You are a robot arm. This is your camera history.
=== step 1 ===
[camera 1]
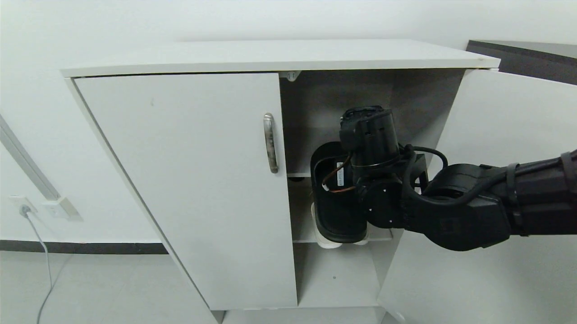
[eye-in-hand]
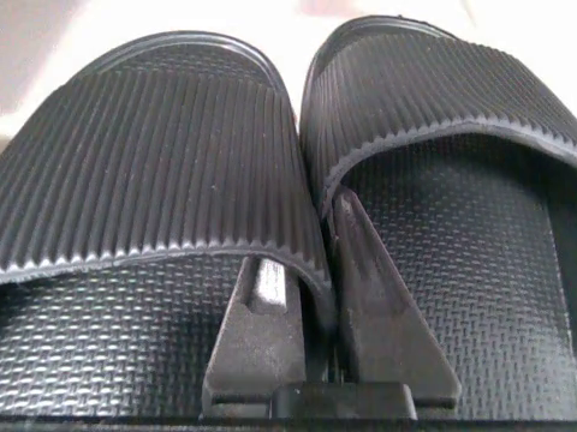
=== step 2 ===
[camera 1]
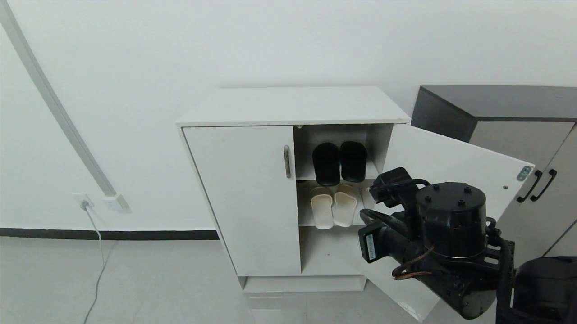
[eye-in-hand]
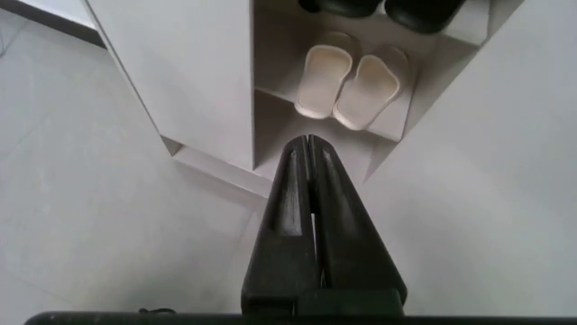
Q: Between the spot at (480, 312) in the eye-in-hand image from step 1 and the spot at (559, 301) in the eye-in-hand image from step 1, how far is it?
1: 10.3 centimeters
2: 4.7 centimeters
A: 2
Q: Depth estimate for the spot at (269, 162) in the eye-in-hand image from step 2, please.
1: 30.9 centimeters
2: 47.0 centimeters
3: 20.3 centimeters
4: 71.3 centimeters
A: 4
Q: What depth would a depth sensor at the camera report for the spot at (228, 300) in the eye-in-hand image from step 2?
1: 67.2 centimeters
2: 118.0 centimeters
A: 1
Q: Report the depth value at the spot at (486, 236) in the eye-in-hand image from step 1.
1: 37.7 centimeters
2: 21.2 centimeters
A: 2
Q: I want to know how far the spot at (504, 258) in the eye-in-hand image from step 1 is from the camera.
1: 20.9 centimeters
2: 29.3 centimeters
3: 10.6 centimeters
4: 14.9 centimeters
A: 1
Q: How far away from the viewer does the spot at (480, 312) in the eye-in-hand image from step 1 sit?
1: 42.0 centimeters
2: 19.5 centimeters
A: 2
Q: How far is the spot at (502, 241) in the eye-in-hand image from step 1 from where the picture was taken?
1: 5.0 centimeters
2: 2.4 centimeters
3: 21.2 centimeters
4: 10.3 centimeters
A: 3
